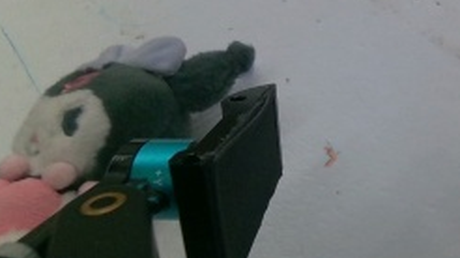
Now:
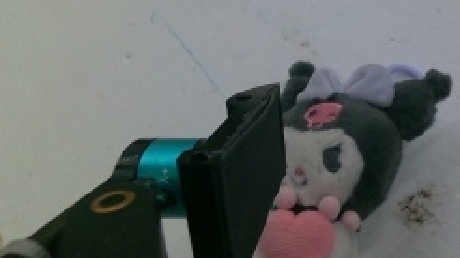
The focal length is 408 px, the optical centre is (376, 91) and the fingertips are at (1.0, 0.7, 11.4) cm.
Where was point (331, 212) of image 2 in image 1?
[56, 181]
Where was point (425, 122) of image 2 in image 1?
[211, 91]
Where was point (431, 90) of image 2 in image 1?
[226, 60]
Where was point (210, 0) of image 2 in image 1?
[54, 1]
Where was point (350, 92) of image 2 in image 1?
[127, 60]
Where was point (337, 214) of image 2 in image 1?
[67, 183]
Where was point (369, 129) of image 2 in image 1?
[126, 92]
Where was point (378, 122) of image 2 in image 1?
[141, 85]
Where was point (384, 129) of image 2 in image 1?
[146, 93]
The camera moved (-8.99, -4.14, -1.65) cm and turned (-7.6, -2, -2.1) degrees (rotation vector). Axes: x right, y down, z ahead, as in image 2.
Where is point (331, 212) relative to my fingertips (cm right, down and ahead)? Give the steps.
In image 1: (56, 181)
Lens distortion: small
Without the rotation = (56, 181) rotated by (7.6, 2, 2.1) degrees = (82, 113)
Shift in x = 82 - 331 = -249 px
Pixels from centre = 82 - 376 = -294 px
Depth = (focal length × move right - pixels from centre × move ahead) / shift = (408 × (-8.99) - (-294) × (-1.65)) / (-249) = (-3667.92 - 485.1) / (-249) = -4153.02 / (-249) = 16.7 cm
Right of the camera = (x - centre x) × depth / focal length = (331 - 376) × 16.7 / 408 = -1.8 cm
Down from the camera = (y - centre y) × depth / focal length = (212 - 91) × 16.7 / 408 = 5.0 cm
From the fingertips = (right, down, depth) - fingertips = (-1.8, 5.0, 16.7) - (1.0, 0.7, 11.4) = (-2.8, 4.3, 5.3) cm
If I closed now, would that point be between the fingertips? no
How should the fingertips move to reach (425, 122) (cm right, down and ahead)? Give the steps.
In image 1: (211, 91)
Lens distortion: small
Without the rotation = (211, 91) rotated by (7.6, 2, 2.1) degrees = (227, 31)
Shift in x = 227 - 425 = -198 px
Pixels from centre = 227 - 376 = -149 px
Depth = (focal length × move right - pixels from centre × move ahead) / shift = (408 × (-8.99) - (-149) × (-1.65)) / (-198) = (-3667.92 - 245.85) / (-198) = -3913.77 / (-198) = 19.8 cm
Right of the camera = (x - centre x) × depth / focal length = (425 - 376) × 19.8 / 408 = 2.4 cm
Down from the camera = (y - centre y) × depth / focal length = (122 - 91) × 19.8 / 408 = 1.5 cm
From the fingertips = (right, down, depth) - fingertips = (2.4, 1.5, 19.8) - (1.0, 0.7, 11.4) = (1.4, 0.8, 8.4) cm
If I closed now, would that point be between the fingertips? no
